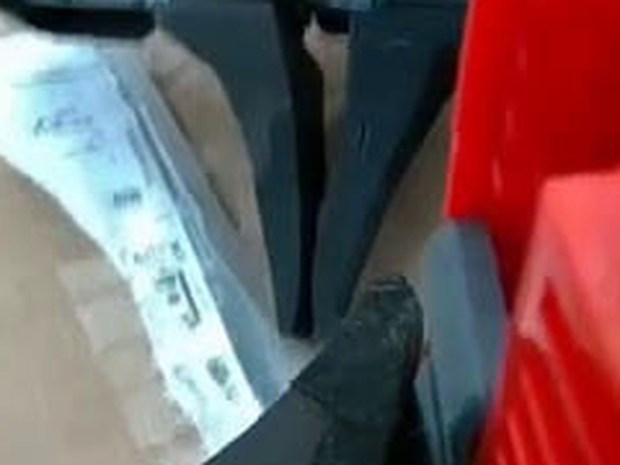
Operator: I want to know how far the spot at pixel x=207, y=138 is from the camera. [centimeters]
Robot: Around 35.4 cm.
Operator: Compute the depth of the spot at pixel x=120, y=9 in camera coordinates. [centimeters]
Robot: Around 23.4 cm.
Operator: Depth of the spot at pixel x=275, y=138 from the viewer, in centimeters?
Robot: Around 19.2 cm.
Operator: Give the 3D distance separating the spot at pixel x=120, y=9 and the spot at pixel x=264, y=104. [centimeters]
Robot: Around 6.9 cm.
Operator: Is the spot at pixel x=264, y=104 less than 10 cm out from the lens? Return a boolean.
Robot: False
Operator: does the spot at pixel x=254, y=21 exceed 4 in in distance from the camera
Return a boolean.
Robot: True
